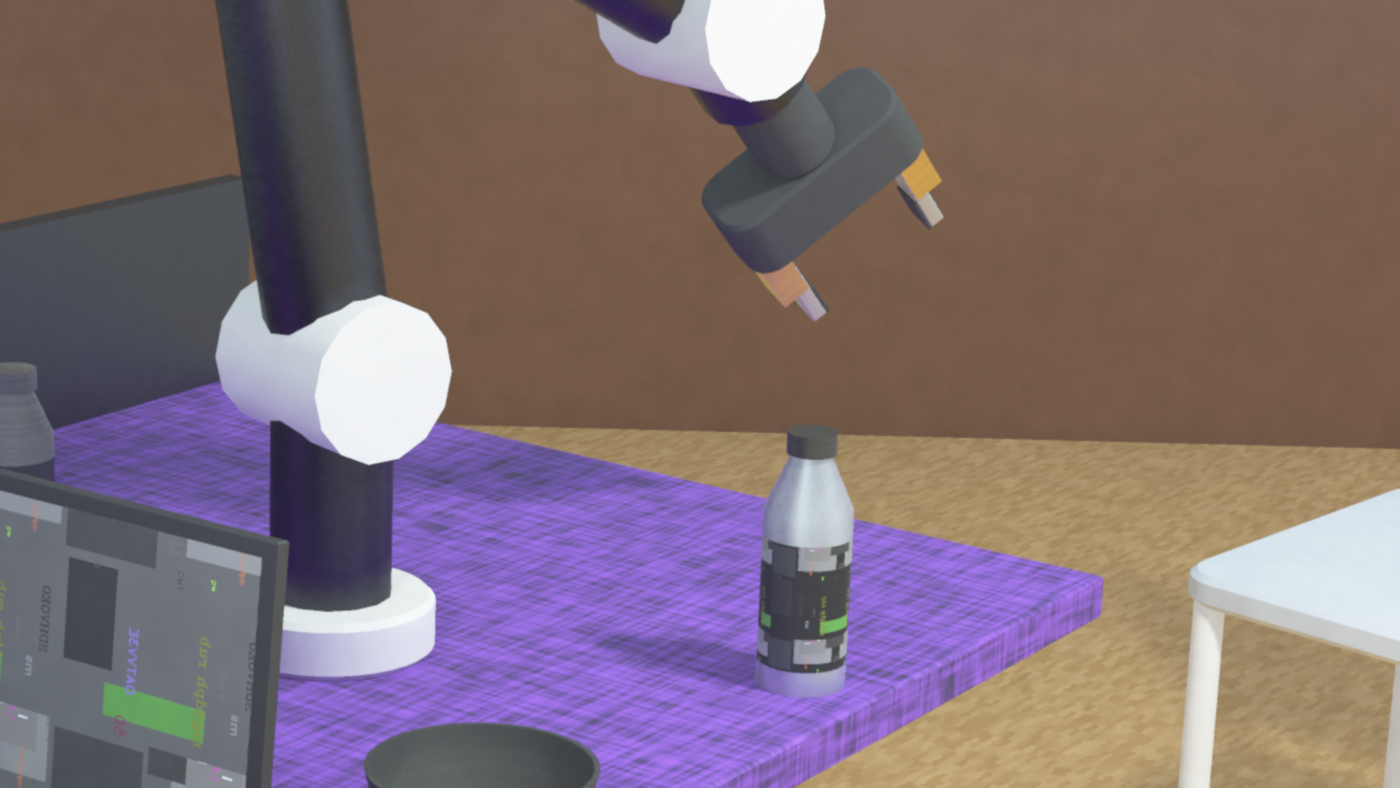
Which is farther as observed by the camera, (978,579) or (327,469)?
(978,579)

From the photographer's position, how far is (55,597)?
159.2 centimetres

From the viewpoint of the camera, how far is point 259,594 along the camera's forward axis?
152.4cm

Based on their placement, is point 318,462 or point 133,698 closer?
point 133,698

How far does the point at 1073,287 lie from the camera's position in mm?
4934

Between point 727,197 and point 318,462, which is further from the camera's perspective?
point 727,197

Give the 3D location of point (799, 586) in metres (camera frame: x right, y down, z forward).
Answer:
(0.058, 0.113, 1.900)

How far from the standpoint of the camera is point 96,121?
15.732 ft

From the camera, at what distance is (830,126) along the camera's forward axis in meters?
2.08

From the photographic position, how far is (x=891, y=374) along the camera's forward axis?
4.96 m

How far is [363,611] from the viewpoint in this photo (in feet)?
6.33

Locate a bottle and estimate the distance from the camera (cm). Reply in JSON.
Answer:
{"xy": [805, 571], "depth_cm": 189.7}

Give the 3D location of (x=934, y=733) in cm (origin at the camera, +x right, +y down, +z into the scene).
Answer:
(27.3, 39.5, 377.5)

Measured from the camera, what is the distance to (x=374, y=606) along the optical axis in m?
1.94

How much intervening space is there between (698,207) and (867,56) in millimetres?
338

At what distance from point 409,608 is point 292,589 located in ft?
0.23

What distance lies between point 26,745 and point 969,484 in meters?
3.22

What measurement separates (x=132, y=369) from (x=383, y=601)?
0.58 m
